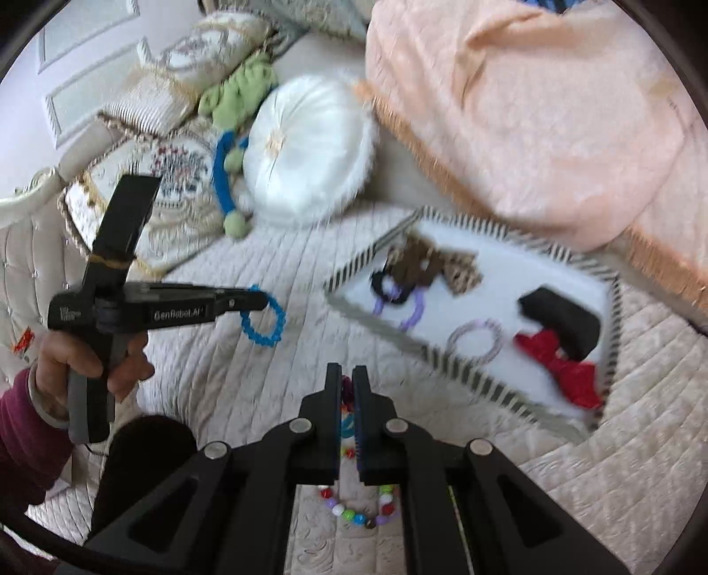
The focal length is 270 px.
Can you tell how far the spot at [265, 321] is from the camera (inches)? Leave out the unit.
14.2
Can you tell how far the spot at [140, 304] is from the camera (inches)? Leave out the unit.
4.8
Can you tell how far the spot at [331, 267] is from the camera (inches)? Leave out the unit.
16.6
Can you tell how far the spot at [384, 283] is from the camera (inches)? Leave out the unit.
13.7
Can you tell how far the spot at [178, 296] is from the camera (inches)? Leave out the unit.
5.7
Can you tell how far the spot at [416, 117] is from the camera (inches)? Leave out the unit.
15.0
